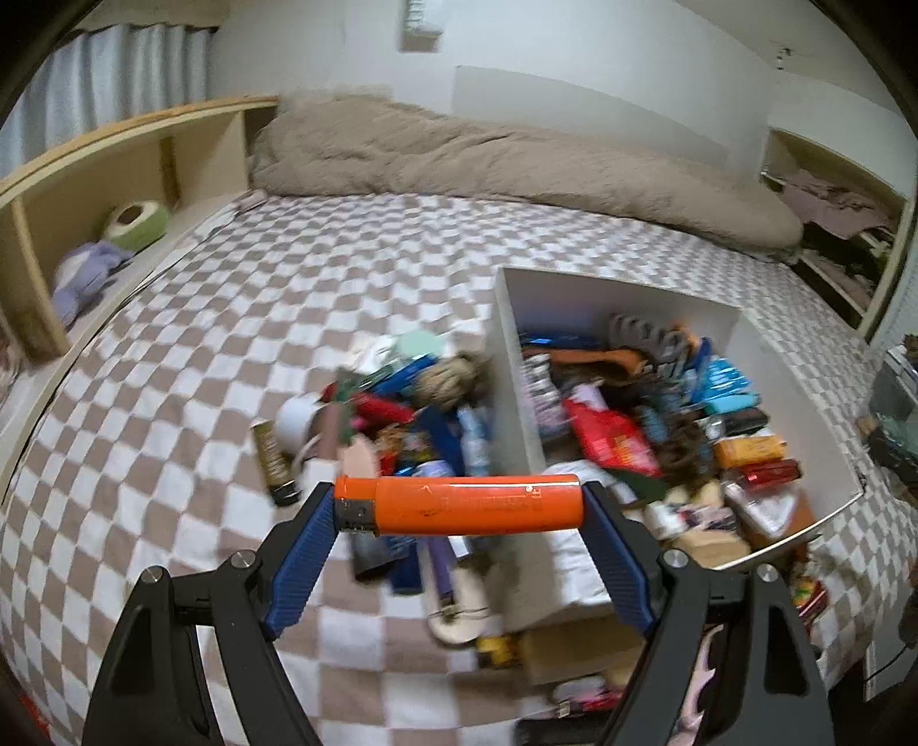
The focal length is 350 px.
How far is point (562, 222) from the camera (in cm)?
75.2
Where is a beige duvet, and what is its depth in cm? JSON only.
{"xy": [517, 161], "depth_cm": 80.0}
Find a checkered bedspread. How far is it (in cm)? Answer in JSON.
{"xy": [230, 322], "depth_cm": 37.1}
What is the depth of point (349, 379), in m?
0.318
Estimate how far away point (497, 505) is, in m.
0.104
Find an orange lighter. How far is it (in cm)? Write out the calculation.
Location: (459, 506)
Endpoints: (458, 477), (458, 536)
Span in the image = 536 - 477 = 59 px
True span ~ 1.9 cm
Distance from the camera = focal length * true span / span in the image = 350 * 1.9 / 59 = 11.3 cm
